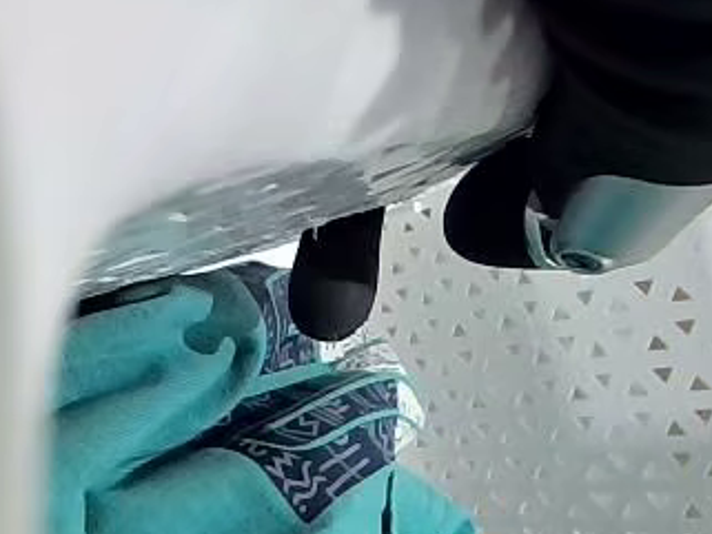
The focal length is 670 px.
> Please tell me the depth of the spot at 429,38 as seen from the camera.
Approximately 68 mm
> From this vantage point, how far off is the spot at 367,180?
Approximately 86 mm
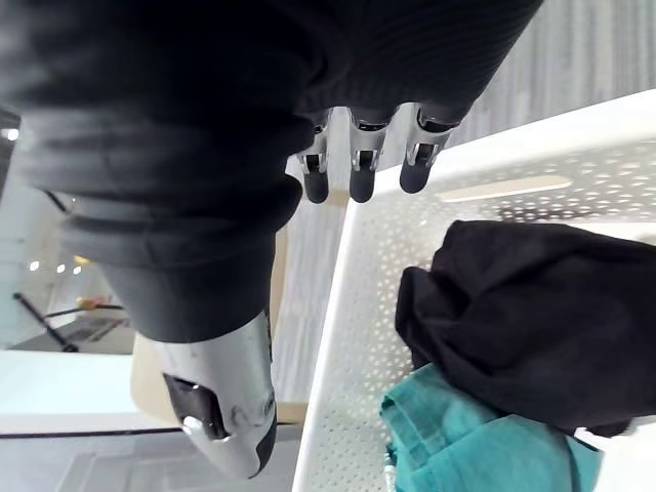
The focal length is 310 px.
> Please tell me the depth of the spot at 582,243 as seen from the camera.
Approximately 209 mm
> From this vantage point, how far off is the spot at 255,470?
Approximately 89 mm
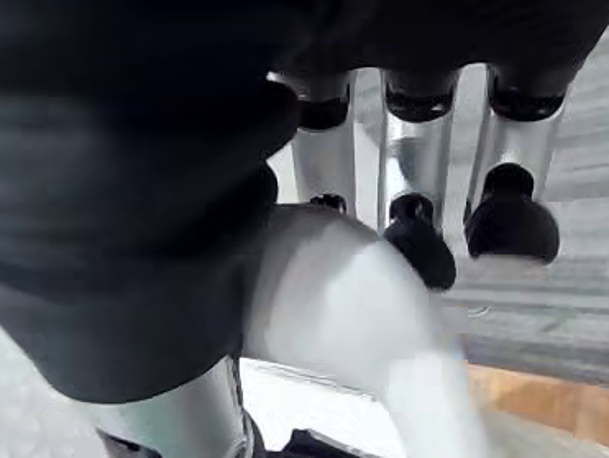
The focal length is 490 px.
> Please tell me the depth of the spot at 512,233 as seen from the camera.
Approximately 121 mm
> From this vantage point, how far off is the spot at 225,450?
Approximately 80 mm
